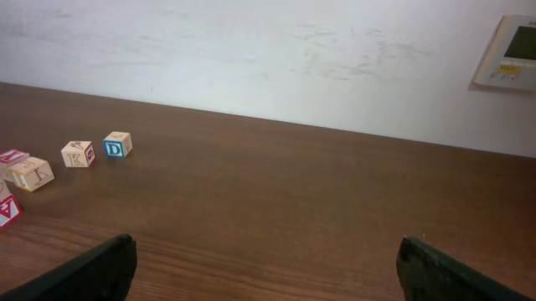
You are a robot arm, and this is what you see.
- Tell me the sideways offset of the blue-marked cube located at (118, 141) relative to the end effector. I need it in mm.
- 232 millimetres left.
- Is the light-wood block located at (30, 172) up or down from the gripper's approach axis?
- Down.
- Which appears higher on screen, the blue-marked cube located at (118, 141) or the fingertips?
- The blue-marked cube located at (118, 141).
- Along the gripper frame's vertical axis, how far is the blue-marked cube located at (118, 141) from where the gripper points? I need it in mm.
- 93 millimetres down.
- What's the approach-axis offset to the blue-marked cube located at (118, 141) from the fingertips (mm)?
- 316 millimetres.
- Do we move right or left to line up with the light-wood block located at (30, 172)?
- Left.
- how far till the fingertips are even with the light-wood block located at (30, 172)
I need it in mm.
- 223 millimetres.
